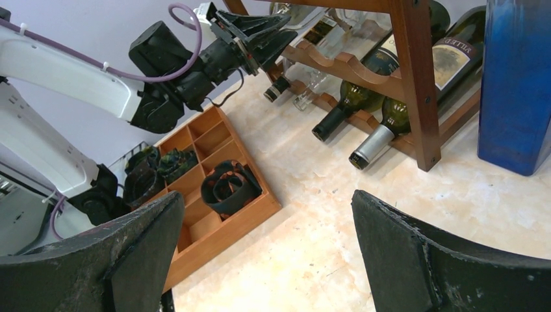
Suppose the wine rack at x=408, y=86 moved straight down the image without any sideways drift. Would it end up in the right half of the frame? yes
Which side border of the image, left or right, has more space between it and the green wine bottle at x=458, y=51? left
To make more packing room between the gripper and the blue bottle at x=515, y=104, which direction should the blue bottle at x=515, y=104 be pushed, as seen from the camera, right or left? right
